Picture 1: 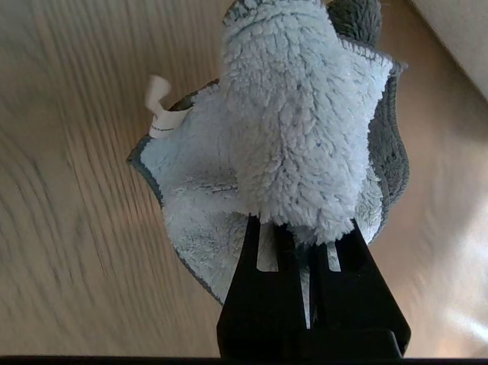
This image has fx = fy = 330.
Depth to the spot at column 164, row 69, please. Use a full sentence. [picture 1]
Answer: The estimated depth of the spot at column 164, row 69 from the camera is 21.0 cm.
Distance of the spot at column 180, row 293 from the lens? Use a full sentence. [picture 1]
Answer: Looking through the camera, the spot at column 180, row 293 is about 26.3 cm away.
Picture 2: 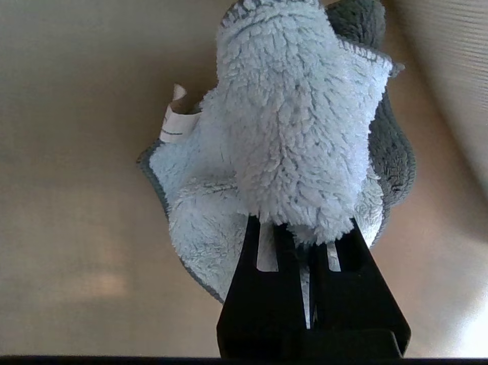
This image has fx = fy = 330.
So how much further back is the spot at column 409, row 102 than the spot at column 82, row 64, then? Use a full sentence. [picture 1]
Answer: The distance from the camera to the spot at column 409, row 102 exceeds that to the spot at column 82, row 64 by 13.0 cm.
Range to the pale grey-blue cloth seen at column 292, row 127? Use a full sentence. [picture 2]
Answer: The depth of the pale grey-blue cloth seen at column 292, row 127 is 9.7 cm.
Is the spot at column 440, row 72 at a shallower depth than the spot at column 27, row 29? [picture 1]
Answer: no
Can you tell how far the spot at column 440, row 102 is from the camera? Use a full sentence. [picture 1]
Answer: The photo places the spot at column 440, row 102 at a depth of 34.2 cm.
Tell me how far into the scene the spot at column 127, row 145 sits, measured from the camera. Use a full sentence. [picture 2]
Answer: In camera coordinates, the spot at column 127, row 145 has a depth of 18.1 cm.
